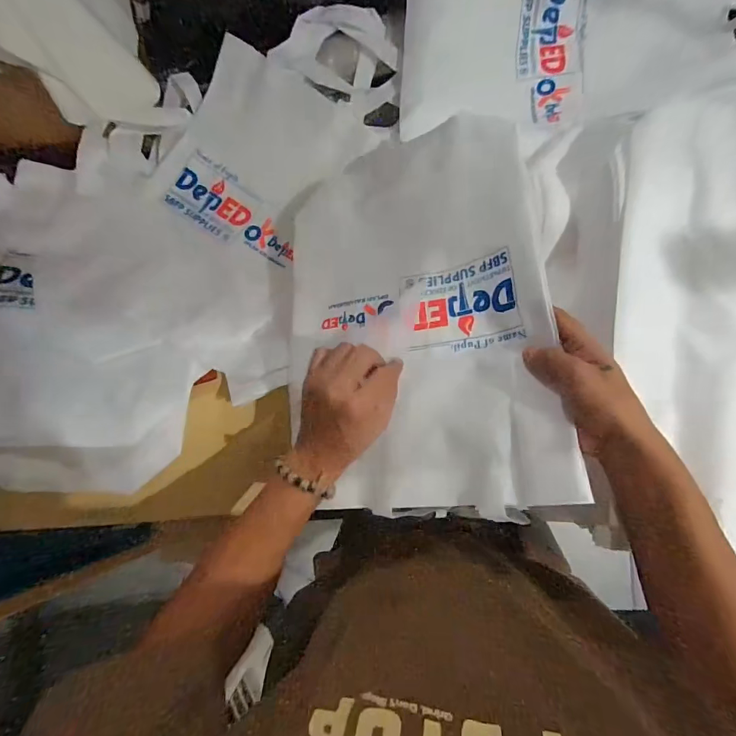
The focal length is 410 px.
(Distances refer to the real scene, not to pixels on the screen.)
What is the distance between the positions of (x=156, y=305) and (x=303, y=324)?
20.6cm

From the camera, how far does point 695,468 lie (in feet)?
1.198

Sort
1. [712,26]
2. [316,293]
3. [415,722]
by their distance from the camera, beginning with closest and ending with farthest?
[415,722] < [316,293] < [712,26]

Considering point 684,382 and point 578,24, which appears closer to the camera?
point 684,382

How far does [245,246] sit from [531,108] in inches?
17.59

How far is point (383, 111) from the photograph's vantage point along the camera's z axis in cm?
60.0

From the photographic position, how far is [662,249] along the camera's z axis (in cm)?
38.6

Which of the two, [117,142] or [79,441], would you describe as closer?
[79,441]

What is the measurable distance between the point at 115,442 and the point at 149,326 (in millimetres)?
157

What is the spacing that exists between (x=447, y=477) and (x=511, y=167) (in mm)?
324

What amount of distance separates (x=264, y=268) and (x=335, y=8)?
1.198 feet

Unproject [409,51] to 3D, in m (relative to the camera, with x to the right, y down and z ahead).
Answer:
(0.056, -0.432, 0.554)

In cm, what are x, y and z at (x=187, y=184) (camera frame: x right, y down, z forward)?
(-26.7, -27.1, 59.9)

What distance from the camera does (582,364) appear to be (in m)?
0.337

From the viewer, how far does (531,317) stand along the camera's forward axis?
1.287ft

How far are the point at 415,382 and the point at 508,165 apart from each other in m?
0.246

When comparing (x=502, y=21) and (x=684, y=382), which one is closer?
(x=684, y=382)

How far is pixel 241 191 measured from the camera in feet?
1.969

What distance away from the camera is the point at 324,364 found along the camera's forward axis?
14.96 inches

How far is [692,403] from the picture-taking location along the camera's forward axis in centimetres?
37.0

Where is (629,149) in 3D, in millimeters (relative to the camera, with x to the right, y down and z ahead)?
(252, -211, 391)

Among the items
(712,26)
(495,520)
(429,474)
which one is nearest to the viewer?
(495,520)

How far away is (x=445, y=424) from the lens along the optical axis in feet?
1.371
